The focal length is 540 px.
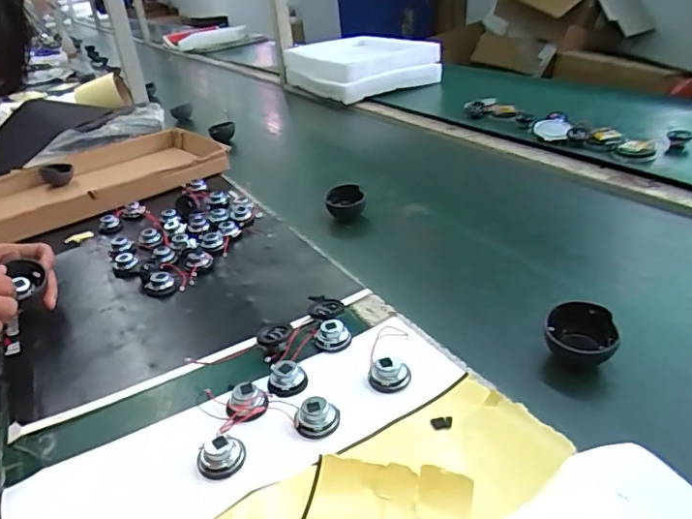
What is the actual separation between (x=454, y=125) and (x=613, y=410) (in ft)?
2.597

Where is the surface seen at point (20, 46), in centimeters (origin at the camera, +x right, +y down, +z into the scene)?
(-28.4, -18.6, 45.4)

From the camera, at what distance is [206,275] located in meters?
0.683

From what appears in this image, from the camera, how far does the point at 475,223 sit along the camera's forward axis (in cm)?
71.8

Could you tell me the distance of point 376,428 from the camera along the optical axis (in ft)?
1.437

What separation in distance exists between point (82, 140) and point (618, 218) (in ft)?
3.508

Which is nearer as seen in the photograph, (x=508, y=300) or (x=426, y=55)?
(x=508, y=300)

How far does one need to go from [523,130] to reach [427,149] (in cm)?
18.6

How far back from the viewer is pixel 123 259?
69.5cm

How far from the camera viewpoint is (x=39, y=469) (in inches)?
16.49

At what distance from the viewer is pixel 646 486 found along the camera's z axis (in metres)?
0.367

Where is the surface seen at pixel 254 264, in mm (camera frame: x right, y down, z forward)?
(-117, 7, 679)

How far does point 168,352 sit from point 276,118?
1.108 meters

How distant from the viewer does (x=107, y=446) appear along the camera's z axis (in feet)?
1.402

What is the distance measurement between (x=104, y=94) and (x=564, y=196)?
1189 millimetres

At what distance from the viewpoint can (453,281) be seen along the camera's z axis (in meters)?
0.633

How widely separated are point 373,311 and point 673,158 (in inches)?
26.33

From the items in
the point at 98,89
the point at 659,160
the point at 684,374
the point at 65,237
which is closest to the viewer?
the point at 684,374

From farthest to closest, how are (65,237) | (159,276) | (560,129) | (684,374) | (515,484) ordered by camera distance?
(560,129)
(65,237)
(159,276)
(684,374)
(515,484)

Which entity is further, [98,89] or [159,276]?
[98,89]

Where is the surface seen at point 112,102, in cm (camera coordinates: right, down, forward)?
(-62.2, -41.9, 139.9)

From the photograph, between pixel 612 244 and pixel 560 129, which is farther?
pixel 560 129

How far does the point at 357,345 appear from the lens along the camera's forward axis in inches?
20.63
